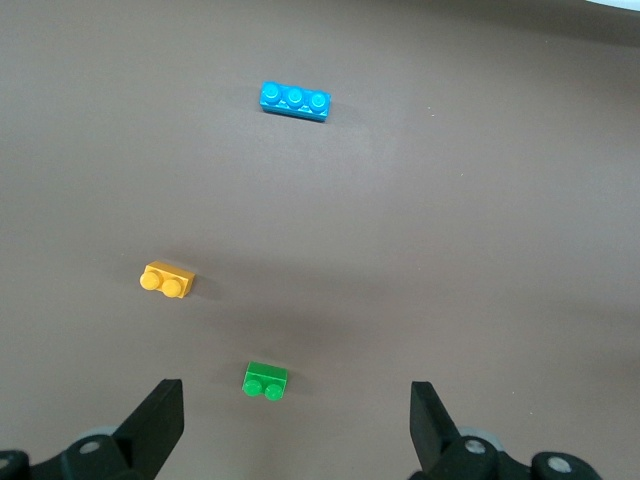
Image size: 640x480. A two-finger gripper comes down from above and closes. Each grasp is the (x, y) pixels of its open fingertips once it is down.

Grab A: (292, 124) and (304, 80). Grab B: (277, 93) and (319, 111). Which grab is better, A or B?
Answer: A

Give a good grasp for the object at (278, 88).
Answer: [[292, 120], [298, 83]]

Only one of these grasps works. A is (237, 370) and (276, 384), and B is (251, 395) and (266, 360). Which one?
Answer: B

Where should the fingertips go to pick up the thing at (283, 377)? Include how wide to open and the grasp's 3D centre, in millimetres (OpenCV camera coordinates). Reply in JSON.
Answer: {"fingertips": [[242, 396], [279, 358]], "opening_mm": 85, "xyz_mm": [-96, 208, 604]}

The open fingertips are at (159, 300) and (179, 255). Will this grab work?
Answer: Yes

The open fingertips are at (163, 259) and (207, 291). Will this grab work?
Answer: No

